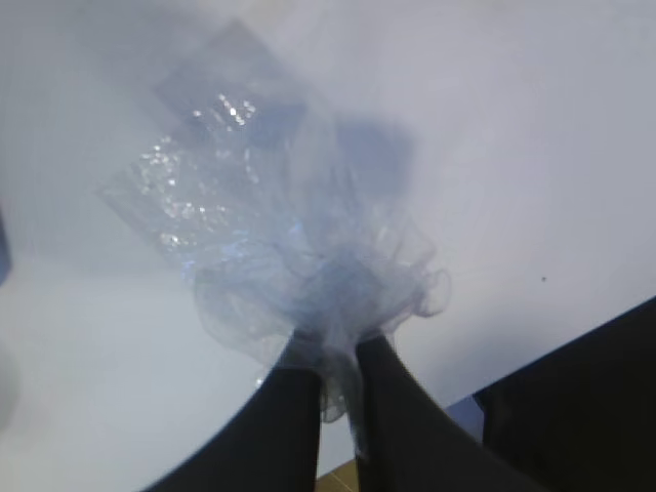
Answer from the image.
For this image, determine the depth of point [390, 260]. 151 millimeters
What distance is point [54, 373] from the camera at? 168 millimeters
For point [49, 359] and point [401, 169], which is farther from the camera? Point [49, 359]
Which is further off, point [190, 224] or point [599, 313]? Point [599, 313]
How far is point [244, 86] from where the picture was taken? 125 millimeters
